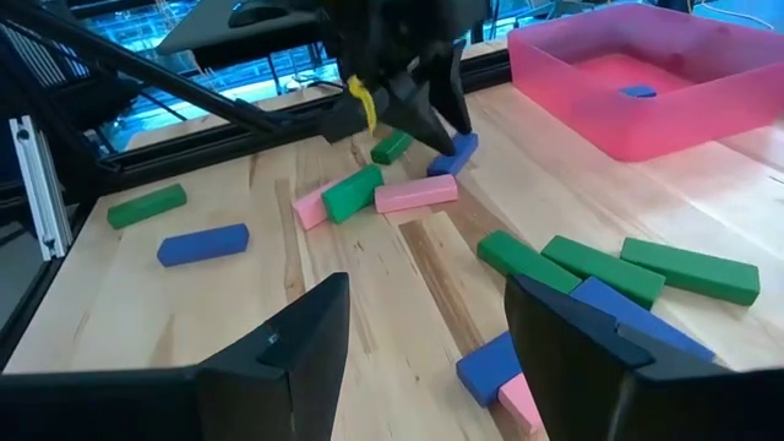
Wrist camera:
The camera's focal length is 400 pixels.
A list sorted from nearest to farthest from the camera puts the green block at x=717, y=277 before the pink block at x=431, y=190. Is that order correct or wrong?
A: correct
B: wrong
-> A
If a perception system reported the green block at x=717, y=277's side relative to the gripper in the camera view with left and right swapped by a bug, which side would it report, right or left?
A: left
B: right
-> A
Suppose the gripper picks items starting from the bottom of the frame and working up. Which of the green block at x=717, y=277 or the pink block at x=431, y=190 does it pick first?
A: the green block
B: the pink block
-> A
Which direction would be a mistaken instruction for sliding from the blue block at x=216, y=243 over to the pink block at x=431, y=190 in this image, left or right?
A: left
B: right
-> A
For the shortest reach from an image edge to the blue block at x=216, y=243, should the arm enter from the right or left edge?
A: right
B: left
-> B
Suppose a hand passes sideways just in front of the lens, blocking the green block at x=717, y=277 earlier than the pink block at x=431, y=190. From which side, right or left, did it enter?
A: left
B: right
-> B
